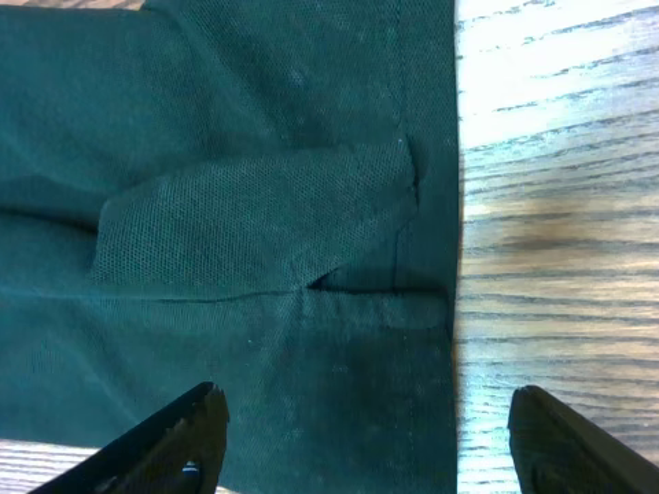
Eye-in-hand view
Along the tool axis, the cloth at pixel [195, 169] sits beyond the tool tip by 0.08m.
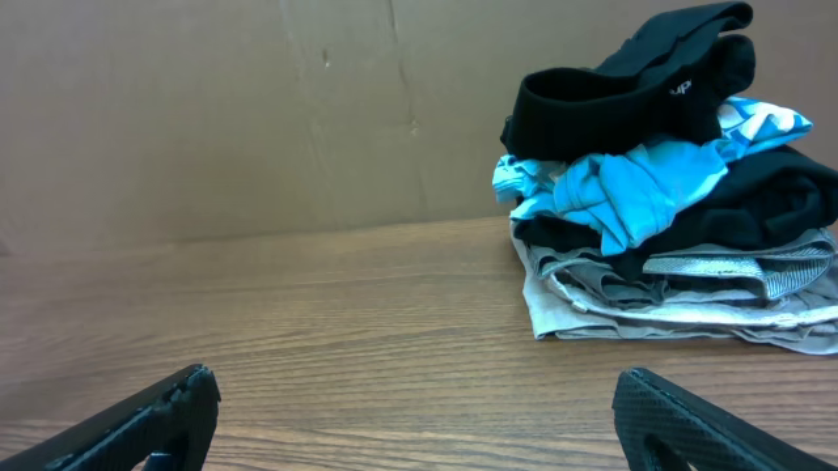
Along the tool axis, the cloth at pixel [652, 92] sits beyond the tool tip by 0.23m.
